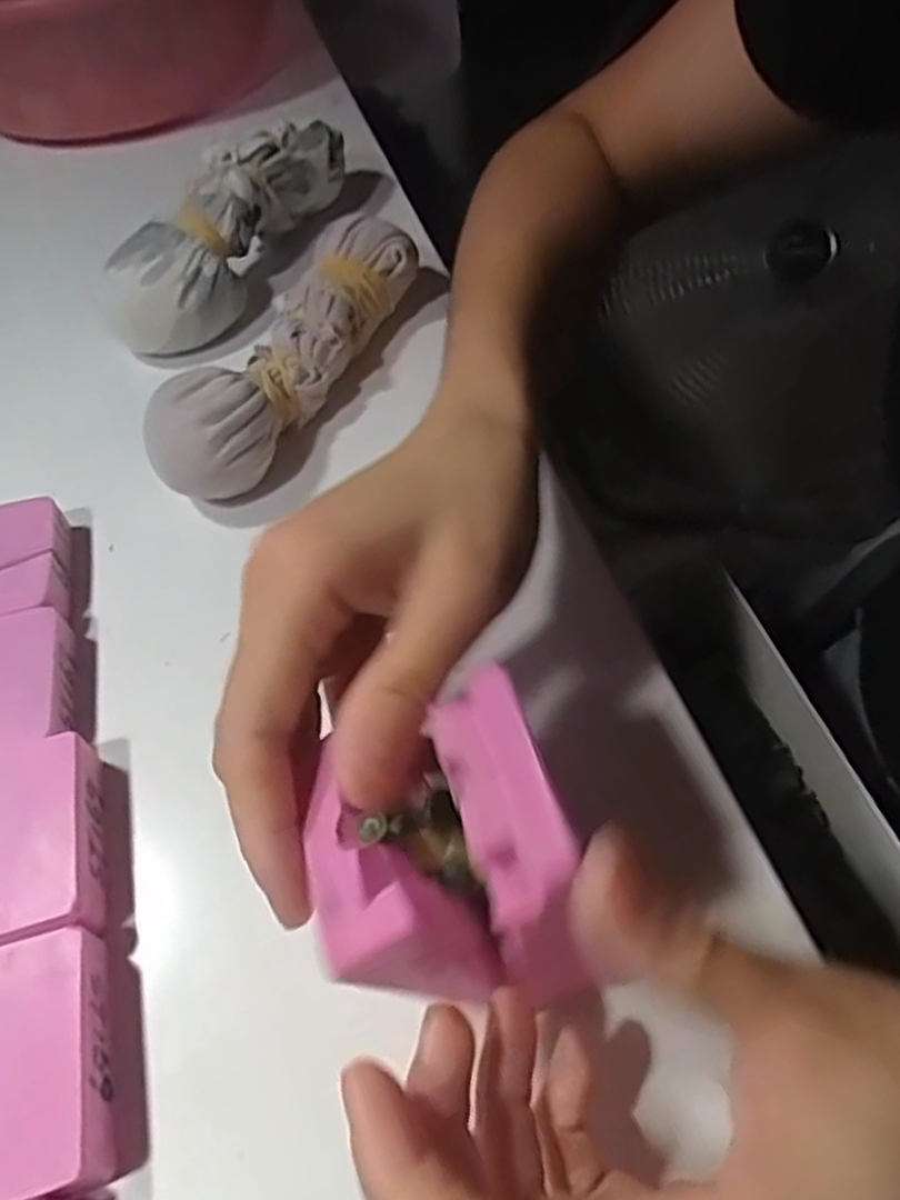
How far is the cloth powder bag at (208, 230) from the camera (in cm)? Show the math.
Edges: (121, 342), (335, 128)
Actual span: about 14.7 cm
Apparent span = sqrt((335 - 121)^2 + (342 - 128)^2) = 303 px
Focal length: about 830 px
Distance = focal length * actual span / apparent span = 830 * 14.7 / 303 = 40.3 cm
